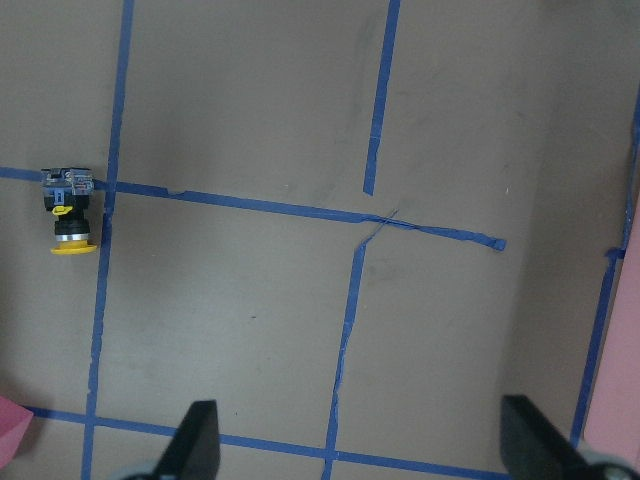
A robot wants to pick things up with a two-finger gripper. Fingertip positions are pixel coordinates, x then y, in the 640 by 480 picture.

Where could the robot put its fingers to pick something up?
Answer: [[48, 221], [113, 202]]

